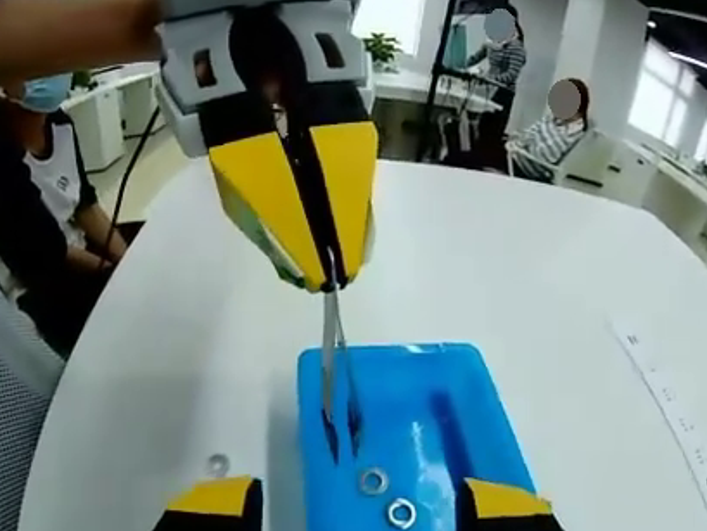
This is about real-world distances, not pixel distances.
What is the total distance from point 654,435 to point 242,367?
1.263 ft

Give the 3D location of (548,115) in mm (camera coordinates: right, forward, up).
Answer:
(1105, 1781, 915)

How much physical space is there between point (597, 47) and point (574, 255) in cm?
382.8

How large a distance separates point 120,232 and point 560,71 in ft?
14.16

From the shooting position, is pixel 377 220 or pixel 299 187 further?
pixel 377 220

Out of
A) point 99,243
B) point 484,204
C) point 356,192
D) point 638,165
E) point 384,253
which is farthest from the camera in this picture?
point 638,165

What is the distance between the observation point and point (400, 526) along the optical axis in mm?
174

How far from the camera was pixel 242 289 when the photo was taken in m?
0.34

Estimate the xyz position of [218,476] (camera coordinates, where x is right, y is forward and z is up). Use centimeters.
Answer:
(-8.8, 19.4, -13.1)

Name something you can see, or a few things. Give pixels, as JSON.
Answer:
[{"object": "tweezers", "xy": [331, 353]}]

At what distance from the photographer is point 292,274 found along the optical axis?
9.8cm

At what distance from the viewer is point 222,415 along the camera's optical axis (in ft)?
0.76

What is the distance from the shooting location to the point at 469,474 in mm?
205

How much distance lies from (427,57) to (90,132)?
342.2 cm

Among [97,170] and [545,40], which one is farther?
[545,40]

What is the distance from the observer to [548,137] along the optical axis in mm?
1659

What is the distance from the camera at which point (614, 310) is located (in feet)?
1.26

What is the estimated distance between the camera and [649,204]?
219.5 centimetres
